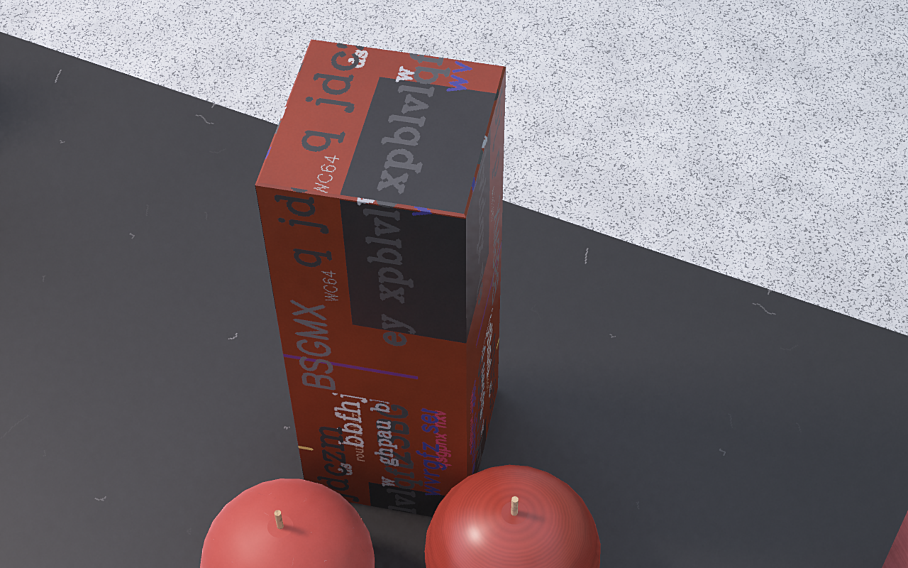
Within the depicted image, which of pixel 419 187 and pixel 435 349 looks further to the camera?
pixel 435 349

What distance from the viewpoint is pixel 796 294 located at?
1.531m

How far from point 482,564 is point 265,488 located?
0.090 m

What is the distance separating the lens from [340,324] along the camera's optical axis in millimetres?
555

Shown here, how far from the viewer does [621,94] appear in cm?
170.3

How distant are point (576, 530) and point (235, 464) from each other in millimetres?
166

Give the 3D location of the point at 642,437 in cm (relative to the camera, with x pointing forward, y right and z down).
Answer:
(67.7, 8.3, 6.8)

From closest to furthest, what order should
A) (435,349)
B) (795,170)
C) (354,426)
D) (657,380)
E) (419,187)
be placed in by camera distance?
(419,187), (435,349), (354,426), (657,380), (795,170)

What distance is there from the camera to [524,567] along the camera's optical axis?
1.882 ft

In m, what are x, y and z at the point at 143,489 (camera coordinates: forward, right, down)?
(0.663, -0.134, 0.089)

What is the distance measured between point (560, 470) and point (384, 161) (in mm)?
212

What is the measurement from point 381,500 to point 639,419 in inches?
4.79

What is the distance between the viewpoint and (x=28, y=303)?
0.725 m

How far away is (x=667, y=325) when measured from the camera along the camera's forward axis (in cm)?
71.4

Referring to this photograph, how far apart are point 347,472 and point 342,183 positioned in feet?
0.577

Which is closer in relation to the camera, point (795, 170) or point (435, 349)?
point (435, 349)

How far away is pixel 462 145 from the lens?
0.511 metres

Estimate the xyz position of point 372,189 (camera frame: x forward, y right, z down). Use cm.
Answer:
(50.0, -2.7, -3.1)

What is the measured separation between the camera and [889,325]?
4.941 feet

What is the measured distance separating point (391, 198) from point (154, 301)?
26.1cm

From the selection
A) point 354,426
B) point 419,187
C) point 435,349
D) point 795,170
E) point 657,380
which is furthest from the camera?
point 795,170

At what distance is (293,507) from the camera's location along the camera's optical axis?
587mm

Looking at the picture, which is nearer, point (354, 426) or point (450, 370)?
point (450, 370)
